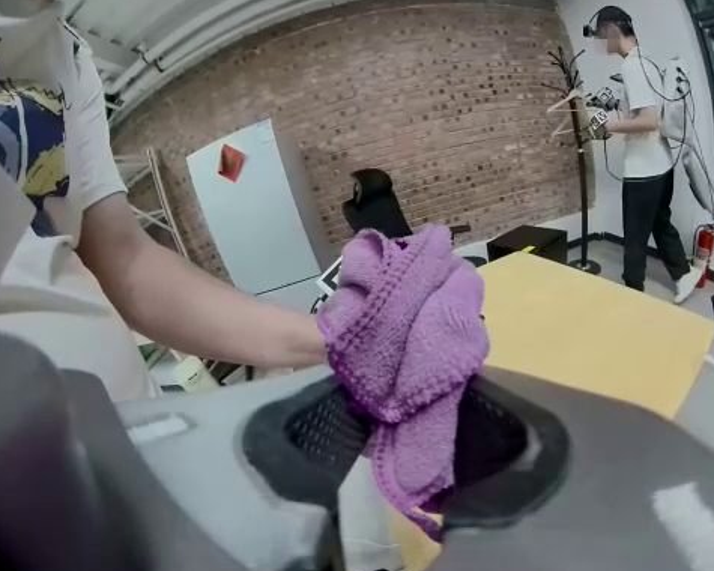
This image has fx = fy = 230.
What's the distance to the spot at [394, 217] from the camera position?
Approximately 134.8 cm.

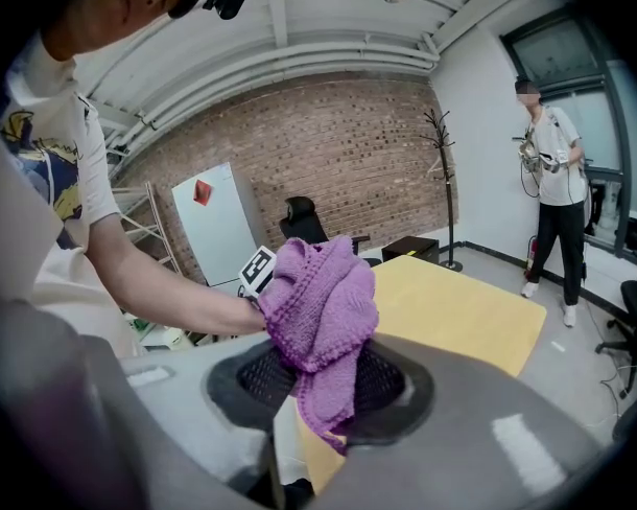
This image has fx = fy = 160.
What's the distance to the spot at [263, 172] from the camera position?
Approximately 150.0 cm.

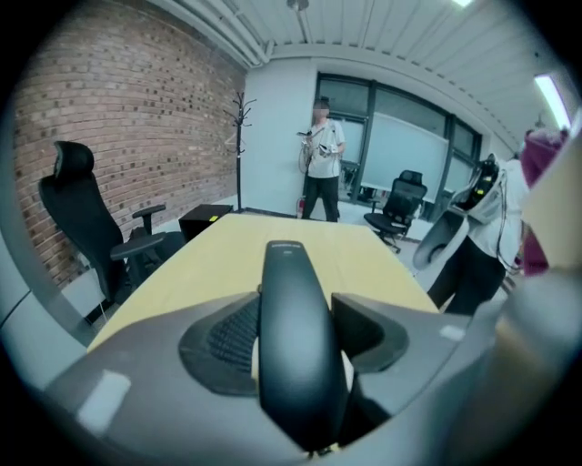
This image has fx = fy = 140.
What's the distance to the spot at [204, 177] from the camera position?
Approximately 152.2 cm.

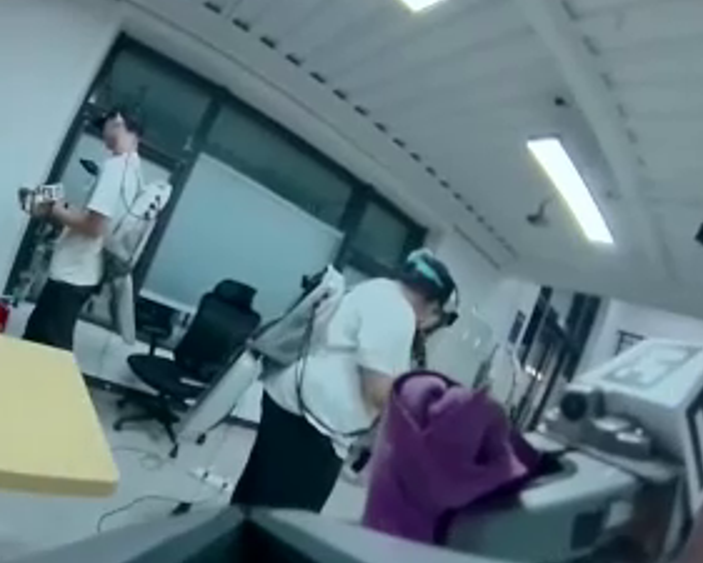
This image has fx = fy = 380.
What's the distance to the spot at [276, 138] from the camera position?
Approximately 326.6 cm.

